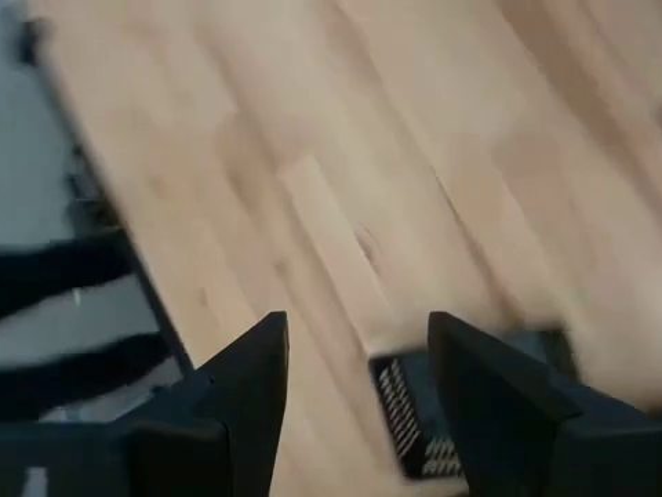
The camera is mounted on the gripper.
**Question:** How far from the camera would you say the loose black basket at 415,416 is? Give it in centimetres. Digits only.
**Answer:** 39.6

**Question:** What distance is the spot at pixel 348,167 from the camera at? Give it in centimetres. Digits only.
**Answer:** 43.3

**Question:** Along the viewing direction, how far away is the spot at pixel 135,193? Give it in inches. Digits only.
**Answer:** 20.5

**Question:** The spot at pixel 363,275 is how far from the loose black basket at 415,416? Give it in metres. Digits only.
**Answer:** 0.136

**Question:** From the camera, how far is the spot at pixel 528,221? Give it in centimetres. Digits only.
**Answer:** 38.3

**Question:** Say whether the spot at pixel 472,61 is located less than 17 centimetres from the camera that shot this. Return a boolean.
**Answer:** false

